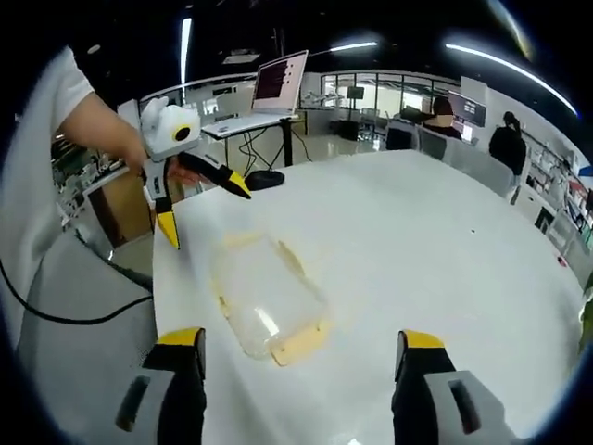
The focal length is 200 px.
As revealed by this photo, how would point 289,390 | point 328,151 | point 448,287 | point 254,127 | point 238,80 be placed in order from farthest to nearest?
1. point 238,80
2. point 328,151
3. point 254,127
4. point 448,287
5. point 289,390

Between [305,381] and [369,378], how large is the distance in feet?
0.205

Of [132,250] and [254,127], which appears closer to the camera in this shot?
[254,127]

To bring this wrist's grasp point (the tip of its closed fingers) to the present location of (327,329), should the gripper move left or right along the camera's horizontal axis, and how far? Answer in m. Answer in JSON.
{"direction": "right", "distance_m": 0.021}

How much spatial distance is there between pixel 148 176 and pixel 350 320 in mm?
314

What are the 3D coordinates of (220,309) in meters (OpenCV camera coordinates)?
(-0.092, 0.086, 0.211)

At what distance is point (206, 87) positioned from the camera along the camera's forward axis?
3.884 m

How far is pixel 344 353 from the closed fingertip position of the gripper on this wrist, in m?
0.083

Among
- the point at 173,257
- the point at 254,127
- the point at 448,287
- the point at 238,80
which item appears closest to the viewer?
the point at 448,287

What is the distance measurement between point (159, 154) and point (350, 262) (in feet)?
0.999

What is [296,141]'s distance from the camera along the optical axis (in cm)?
403.8

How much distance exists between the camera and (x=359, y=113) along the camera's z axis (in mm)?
4307

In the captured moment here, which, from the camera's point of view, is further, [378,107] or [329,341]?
[378,107]

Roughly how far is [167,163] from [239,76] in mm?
6153

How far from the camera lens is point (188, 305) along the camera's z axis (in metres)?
0.211

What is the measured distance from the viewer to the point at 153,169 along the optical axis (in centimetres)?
20.3

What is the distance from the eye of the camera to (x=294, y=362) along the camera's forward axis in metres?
0.164

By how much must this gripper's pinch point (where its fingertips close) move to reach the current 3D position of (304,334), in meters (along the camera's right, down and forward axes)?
(-0.004, 0.042, 0.053)

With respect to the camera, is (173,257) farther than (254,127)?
No

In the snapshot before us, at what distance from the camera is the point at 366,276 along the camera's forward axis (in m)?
0.245

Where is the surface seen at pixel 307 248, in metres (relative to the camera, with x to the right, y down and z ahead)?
(0.015, 0.017, 0.290)

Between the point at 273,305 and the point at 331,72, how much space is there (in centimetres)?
657.4

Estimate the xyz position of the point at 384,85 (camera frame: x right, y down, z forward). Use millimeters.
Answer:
(2452, -4253, 3816)

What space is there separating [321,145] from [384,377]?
424.7 centimetres

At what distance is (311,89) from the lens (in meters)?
4.735

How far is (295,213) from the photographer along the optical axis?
1.188 ft

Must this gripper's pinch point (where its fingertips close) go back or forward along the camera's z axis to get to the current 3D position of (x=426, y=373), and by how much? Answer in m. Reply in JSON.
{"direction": "back", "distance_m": 0.073}
